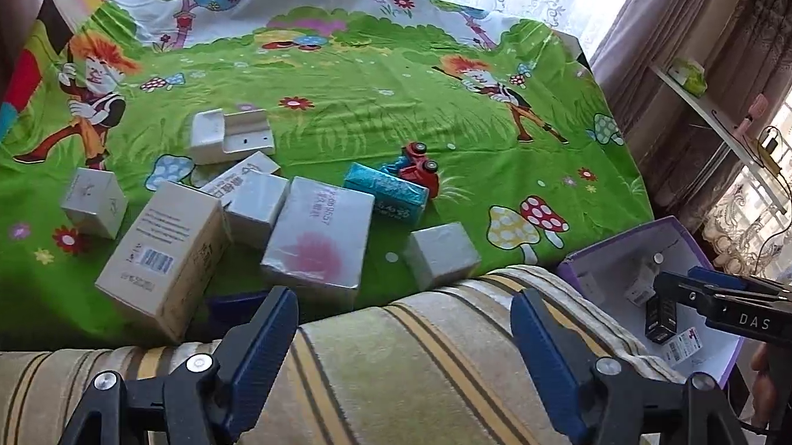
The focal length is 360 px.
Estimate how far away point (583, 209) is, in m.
0.408
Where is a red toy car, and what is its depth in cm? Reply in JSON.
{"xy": [413, 167], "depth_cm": 33.4}
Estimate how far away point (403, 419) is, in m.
0.138
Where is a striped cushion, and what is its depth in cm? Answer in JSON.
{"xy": [403, 428], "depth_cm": 13.4}
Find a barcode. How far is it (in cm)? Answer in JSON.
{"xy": [150, 259], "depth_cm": 17.7}
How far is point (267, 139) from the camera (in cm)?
34.4
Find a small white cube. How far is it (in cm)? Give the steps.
Pixel: (442, 254)
Opposite edges: (409, 265), (472, 244)
Size in the image = sqrt((472 - 409)^2 + (265 - 244)^2) = 66 px
True size: about 5.2 cm
Depth = focal length * true size / size in the image = 360 * 5.2 / 66 = 28.4 cm
